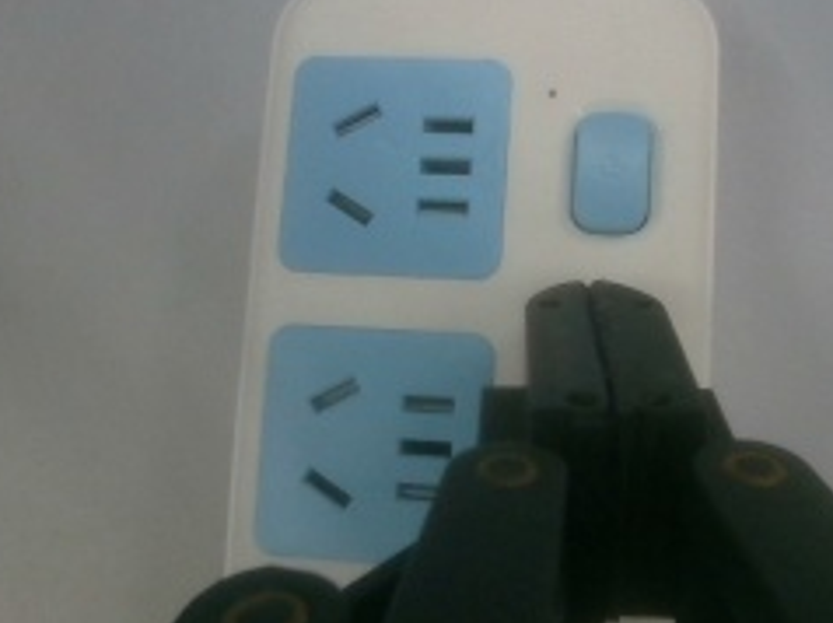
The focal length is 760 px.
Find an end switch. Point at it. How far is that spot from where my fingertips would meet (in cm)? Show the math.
Where the fingertips would meet: at (580, 338), depth ≈ 11.2 cm
End switch: at (614, 173), depth ≈ 11.1 cm
Forward = object depth − fingertip depth = 11.1 − 11.2 = -0.1 cm
Right of the fingertips ≈ 0.5 cm
Down from the fingertips ≈ -2.4 cm
Straight-line distance = √(forward² + right² + down²) = √((-0.1)² + 0.5² + (-2.4)²) = 2.5 cm
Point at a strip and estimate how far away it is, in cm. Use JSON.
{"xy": [481, 22], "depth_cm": 11.7}
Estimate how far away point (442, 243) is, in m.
0.114
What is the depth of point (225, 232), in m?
0.147
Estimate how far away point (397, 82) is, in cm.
11.7
